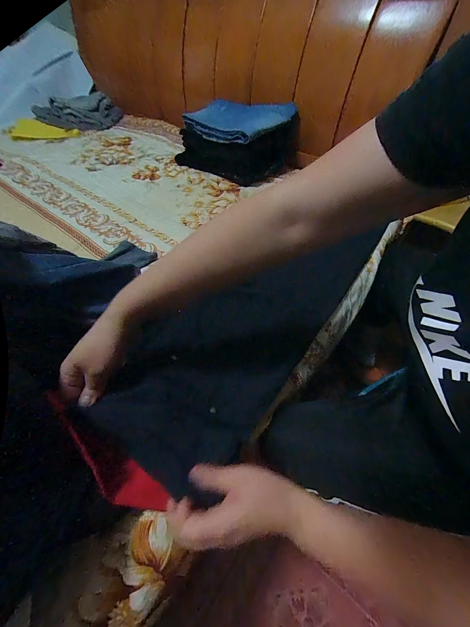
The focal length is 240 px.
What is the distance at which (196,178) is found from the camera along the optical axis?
0.832 meters

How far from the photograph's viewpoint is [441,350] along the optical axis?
0.718ft

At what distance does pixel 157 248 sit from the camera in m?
0.589

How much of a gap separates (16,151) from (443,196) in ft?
4.324

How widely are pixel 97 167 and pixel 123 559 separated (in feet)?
3.474

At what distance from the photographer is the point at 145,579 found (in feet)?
0.834

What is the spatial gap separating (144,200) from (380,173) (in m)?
0.702

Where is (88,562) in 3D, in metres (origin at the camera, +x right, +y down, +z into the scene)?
(-0.154, 0.262, 0.250)

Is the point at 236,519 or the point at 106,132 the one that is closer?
the point at 236,519

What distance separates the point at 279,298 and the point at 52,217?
0.662 metres

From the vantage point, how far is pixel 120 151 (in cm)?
92.3

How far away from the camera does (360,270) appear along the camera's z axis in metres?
0.553

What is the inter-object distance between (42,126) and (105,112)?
28.0cm

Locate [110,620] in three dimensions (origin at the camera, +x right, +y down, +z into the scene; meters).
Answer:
(-0.125, 0.308, 0.238)

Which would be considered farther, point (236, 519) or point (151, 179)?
point (151, 179)

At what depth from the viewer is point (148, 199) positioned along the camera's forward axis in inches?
29.07

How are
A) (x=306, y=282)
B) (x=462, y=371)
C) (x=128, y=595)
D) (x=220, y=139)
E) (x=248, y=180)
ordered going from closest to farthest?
(x=462, y=371), (x=128, y=595), (x=306, y=282), (x=220, y=139), (x=248, y=180)

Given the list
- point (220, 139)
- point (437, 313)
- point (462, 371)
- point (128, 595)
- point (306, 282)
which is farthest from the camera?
point (220, 139)

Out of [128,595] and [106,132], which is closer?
[128,595]

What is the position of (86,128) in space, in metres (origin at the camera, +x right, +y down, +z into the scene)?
(-0.649, -0.809, 1.037)

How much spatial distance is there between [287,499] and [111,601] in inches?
8.31

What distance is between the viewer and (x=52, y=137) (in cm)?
102.6

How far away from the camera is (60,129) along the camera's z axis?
1051 mm
